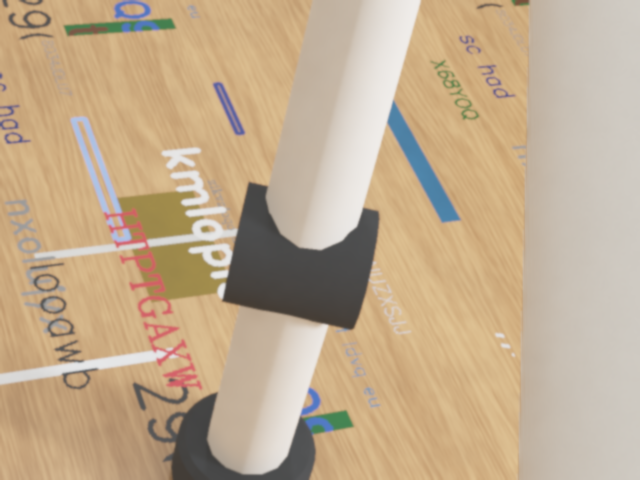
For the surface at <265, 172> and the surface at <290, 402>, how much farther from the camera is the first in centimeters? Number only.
26.3

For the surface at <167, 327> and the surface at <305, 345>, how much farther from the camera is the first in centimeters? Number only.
18.1

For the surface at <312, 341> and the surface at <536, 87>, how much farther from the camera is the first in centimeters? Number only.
47.9

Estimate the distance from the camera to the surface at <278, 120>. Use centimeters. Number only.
108.4

